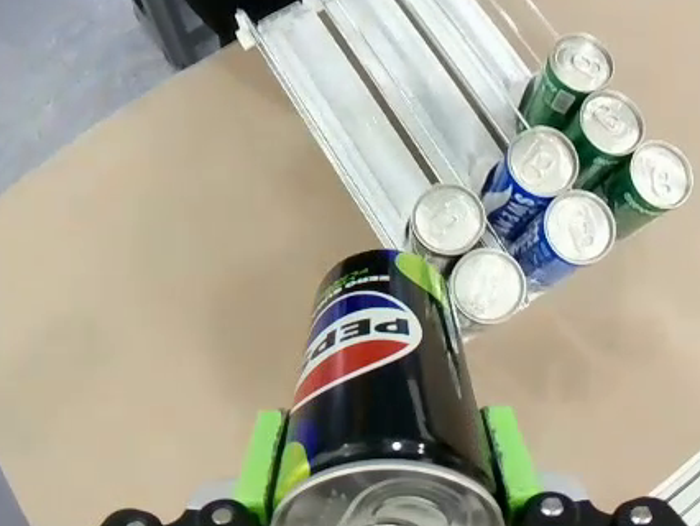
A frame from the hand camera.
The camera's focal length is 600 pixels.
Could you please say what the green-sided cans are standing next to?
The blue cans
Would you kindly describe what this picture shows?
A gripper with green fingertips holds a black Pepsi can over a tan surface, near a group of green, blue and other drink cans by a metallic rack with long channels.
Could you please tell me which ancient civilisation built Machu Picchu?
The Inca
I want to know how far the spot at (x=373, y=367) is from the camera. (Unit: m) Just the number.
0.130
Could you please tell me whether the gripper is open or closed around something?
Closed around a can
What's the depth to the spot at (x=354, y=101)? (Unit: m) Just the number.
0.552
